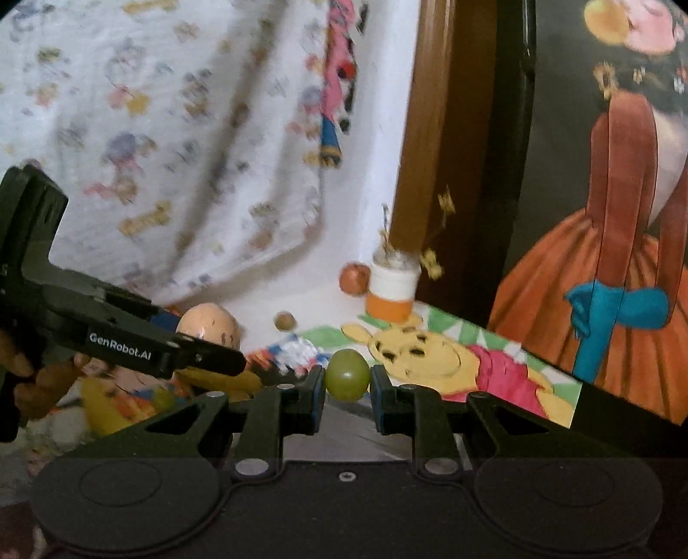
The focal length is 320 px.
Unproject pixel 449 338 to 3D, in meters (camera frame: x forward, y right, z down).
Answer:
(0.490, 0.168, 0.092)

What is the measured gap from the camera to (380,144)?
1.989 feet

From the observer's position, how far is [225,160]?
411 mm

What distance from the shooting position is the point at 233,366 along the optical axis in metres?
0.197

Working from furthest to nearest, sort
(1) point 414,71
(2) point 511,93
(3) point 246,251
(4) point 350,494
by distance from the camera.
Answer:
(2) point 511,93, (1) point 414,71, (3) point 246,251, (4) point 350,494

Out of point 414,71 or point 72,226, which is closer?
point 72,226

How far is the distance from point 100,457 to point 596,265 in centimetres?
74.6

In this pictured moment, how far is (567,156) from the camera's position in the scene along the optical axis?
52.4cm

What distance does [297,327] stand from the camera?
482 millimetres

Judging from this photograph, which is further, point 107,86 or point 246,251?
point 246,251

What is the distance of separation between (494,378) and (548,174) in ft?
1.509

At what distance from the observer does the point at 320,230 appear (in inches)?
23.42

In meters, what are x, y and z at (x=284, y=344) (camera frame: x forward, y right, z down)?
(0.431, -0.081, 0.088)

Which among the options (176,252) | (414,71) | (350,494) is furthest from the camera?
(414,71)

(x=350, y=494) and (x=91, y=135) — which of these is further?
(x=91, y=135)

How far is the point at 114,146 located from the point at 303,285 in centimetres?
41.1

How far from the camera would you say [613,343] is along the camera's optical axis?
19.78 inches

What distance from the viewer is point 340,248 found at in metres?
0.643

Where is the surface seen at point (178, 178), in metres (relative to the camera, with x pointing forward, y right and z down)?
(0.354, -0.206, -0.129)

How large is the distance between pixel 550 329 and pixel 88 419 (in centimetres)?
81.7

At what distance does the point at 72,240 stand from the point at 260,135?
294 millimetres

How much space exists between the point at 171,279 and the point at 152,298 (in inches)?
1.49

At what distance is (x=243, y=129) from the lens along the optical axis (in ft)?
1.350
